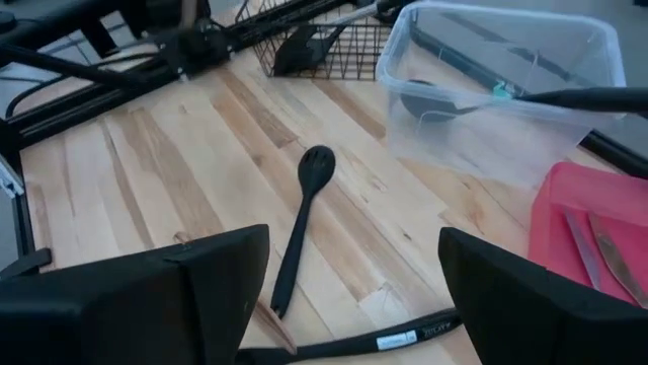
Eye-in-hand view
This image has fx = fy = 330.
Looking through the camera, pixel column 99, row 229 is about 47.2 cm away.
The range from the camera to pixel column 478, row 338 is 8.4 cm.
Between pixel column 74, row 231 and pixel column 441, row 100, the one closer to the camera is pixel column 441, row 100.
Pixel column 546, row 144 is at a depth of 38.1 cm.
